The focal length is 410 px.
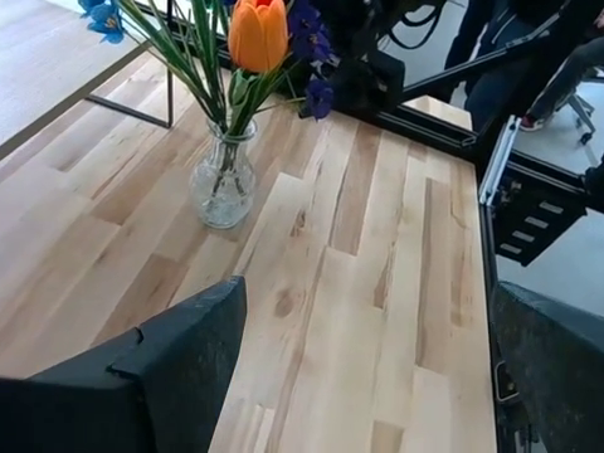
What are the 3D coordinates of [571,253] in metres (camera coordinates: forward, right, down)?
(2.045, 1.444, 0.145)

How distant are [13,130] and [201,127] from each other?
30.3 cm

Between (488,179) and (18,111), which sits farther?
(488,179)

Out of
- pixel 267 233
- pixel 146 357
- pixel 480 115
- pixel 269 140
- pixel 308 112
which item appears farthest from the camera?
pixel 480 115

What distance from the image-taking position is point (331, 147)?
2.140 ft

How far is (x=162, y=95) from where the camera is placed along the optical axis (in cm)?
63.4

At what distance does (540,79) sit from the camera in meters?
0.596

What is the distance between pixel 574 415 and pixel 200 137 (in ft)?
1.902

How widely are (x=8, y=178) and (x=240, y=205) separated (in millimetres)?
252

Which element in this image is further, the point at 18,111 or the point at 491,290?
the point at 491,290

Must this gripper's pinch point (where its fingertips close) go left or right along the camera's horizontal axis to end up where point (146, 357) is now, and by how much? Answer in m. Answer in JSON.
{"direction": "left", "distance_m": 0.044}

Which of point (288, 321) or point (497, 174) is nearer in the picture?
point (288, 321)

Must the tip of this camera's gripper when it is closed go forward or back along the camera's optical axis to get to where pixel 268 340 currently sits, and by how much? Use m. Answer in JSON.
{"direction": "forward", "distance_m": 0.310}

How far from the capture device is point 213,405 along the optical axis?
0.086 metres

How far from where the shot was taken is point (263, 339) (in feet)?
1.370

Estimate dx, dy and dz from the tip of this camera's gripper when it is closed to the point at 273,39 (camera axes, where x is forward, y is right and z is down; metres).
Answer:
(0.118, -0.035, -0.123)

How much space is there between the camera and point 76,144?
1.739 ft

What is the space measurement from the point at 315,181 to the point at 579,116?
3283 millimetres

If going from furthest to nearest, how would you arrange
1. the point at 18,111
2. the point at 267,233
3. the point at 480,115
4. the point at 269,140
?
the point at 480,115 → the point at 269,140 → the point at 267,233 → the point at 18,111

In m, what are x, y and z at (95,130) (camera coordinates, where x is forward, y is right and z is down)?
(0.552, -0.267, -0.125)

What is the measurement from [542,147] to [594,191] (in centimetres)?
214.7

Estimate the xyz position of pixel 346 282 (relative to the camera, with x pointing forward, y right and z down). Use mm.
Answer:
(487, 54, 67)

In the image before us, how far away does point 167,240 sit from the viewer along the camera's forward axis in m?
0.469

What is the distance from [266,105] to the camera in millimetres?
678

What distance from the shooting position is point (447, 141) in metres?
0.722

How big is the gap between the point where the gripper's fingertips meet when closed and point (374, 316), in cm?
37.0

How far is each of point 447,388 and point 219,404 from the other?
0.400 meters
